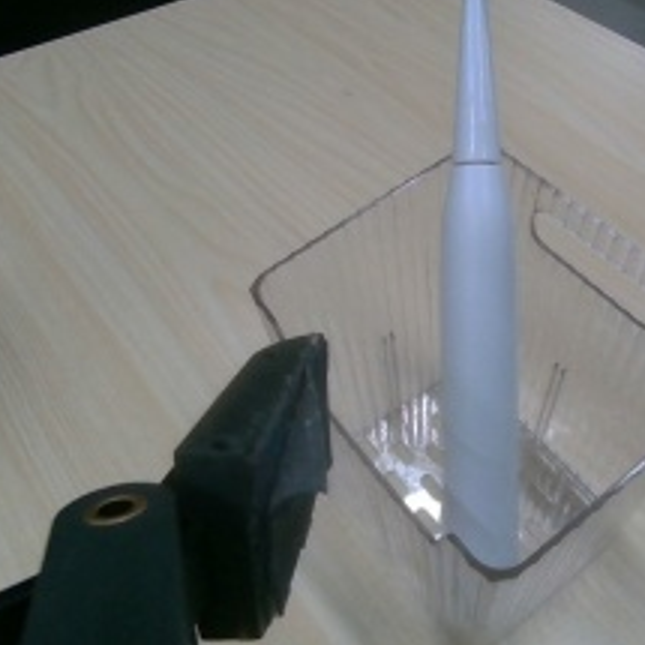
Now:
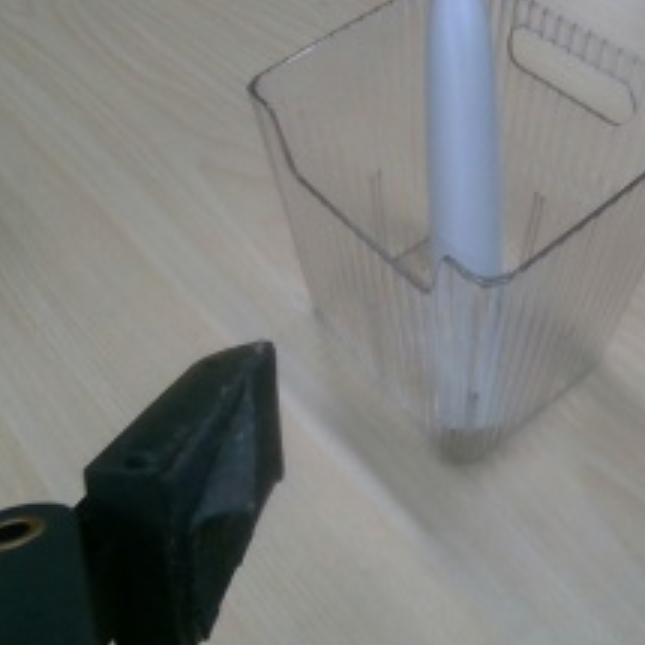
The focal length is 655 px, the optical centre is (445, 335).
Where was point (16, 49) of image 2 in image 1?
[36, 144]
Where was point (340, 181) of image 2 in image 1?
[350, 349]
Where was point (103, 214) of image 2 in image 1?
[112, 339]
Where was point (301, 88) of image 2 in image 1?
[308, 277]
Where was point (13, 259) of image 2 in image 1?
[19, 391]
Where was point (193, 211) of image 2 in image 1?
[203, 338]
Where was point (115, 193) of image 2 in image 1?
[125, 315]
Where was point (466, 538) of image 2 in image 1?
out of view
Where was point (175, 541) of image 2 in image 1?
on the gripper
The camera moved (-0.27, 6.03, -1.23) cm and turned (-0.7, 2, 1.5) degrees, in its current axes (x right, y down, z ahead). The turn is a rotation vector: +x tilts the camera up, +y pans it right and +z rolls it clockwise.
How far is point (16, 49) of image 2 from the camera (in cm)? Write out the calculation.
Same point in image 1: (36, 144)
Lens distortion: small
With the camera's turn undone = (36, 144) rotated by (0.7, -2, -1.5) degrees = (-3, 142)
Disparity in y = 142 - 49 = 93 px
Pixels from centre = 142 - 335 = -193 px
Depth = (focal length * move down - pixels from centre * move ahead) / disparity = (655 * 6.03 - (-193) * (-1.23)) / 93 = (3949.65 - 237.39) / 93 = 3712.26 / 93 = 39.9 cm
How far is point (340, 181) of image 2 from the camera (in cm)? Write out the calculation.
Same point in image 1: (350, 349)
Lens distortion: small
With the camera's turn undone = (350, 349) rotated by (0.7, -2, -1.5) degrees = (327, 344)
Disparity in y = 344 - 181 = 163 px
Pixels from centre = 344 - 335 = 9 px
Depth = (focal length * move down - pixels from centre * move ahead) / disparity = (655 * 6.03 - 9 * (-1.23)) / 163 = (3949.65 - (-11.07)) / 163 = 3960.72 / 163 = 24.3 cm
